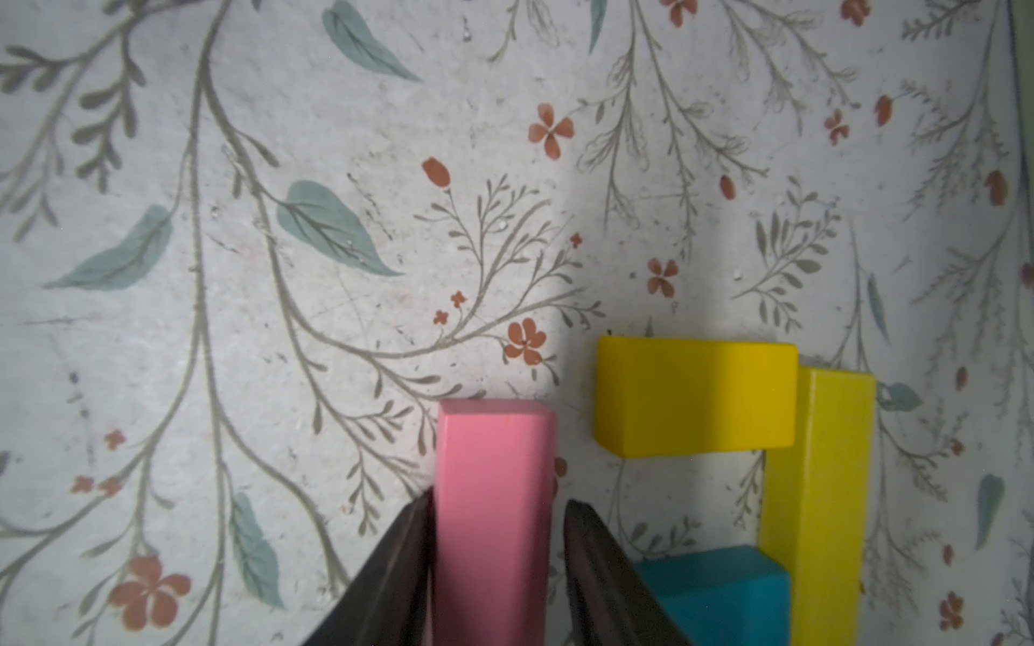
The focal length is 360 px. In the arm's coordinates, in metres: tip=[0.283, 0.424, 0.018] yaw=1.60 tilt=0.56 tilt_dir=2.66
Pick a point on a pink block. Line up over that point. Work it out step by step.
Pink block: at (491, 447)
Spot straight below the gripper: (504, 522)
Error right in the picture ≈ -0.006 m
Error up in the picture ≈ 0.022 m
Picture right, in the arm's axes = (cos(yaw), sin(yaw)) = (cos(1.60), sin(1.60)) = (-0.029, 1.000)
Picture up, in the arm's axes = (-sin(yaw), cos(yaw)) = (-1.000, -0.029)
Move = error right × picture right + error up × picture up = -0.006 × (-0.029, 1.000) + 0.022 × (-1.000, -0.029) = (-0.022, -0.007) m
Target = tip + move = (0.283, 0.424) + (-0.022, -0.007) = (0.261, 0.417) m
Length of the move = √((-0.022)² + (-0.007)²) = 0.023 m
Lined up to begin with (within 0.02 m)? 0.023 ≥ 0.02, so no
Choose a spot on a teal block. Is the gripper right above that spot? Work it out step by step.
Teal block: at (720, 592)
Spot straight below the gripper: (504, 522)
Error right in the picture ≈ 0.064 m
Error up in the picture ≈ -0.024 m
Picture right, in the arm's axes = (cos(yaw), sin(yaw)) = (cos(1.60), sin(1.60)) = (-0.029, 1.000)
Picture up, in the arm's axes = (-sin(yaw), cos(yaw)) = (-1.000, -0.029)
Move = error right × picture right + error up × picture up = 0.064 × (-0.029, 1.000) + (-0.024) × (-1.000, -0.029) = (0.022, 0.065) m
Target = tip + move = (0.283, 0.424) + (0.022, 0.065) = (0.305, 0.489) m
Length of the move = √(0.022² + 0.065²) = 0.069 m
Lined up (within 0.02 m)? 0.069 ≥ 0.02, so no
